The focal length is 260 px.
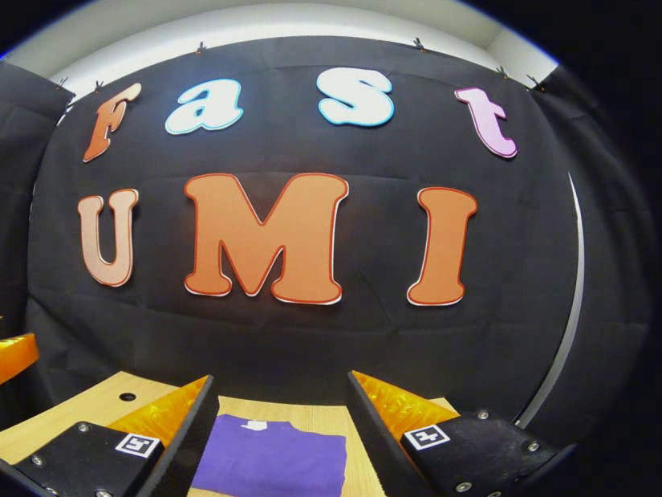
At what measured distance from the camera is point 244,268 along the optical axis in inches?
20.18

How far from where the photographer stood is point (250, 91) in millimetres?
511

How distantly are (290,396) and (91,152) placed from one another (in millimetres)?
1046

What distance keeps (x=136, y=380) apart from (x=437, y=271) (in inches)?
36.71

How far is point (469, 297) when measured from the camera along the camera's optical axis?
580 millimetres

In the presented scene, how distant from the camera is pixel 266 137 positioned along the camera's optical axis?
511mm

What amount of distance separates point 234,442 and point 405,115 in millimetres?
936

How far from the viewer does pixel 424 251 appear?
0.552m

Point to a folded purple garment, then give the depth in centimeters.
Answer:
(271, 460), 33.9 centimeters

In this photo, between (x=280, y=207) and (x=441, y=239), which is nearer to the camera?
(x=280, y=207)

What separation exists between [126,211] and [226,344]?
46.6 cm

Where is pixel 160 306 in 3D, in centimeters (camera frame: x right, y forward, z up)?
(-42.0, 52.1, -16.0)

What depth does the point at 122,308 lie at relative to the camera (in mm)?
518

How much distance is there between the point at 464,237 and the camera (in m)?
0.559

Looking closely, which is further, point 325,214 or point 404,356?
point 404,356

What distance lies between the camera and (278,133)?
51.2 centimetres

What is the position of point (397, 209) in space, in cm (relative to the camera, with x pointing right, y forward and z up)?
(14.5, 53.7, 9.6)
